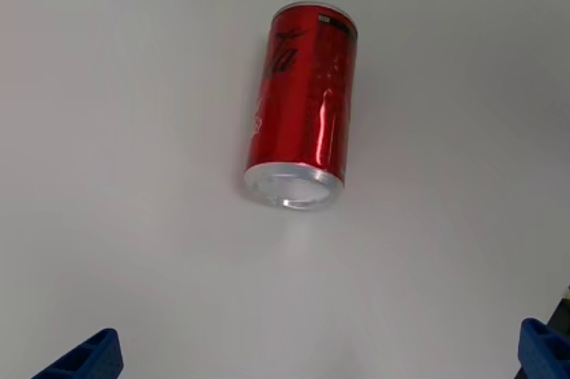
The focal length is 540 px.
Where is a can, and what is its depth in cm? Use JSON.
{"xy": [299, 145], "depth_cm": 25.8}
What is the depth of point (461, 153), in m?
0.323
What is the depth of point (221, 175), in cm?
30.4
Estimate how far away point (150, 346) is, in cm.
26.5
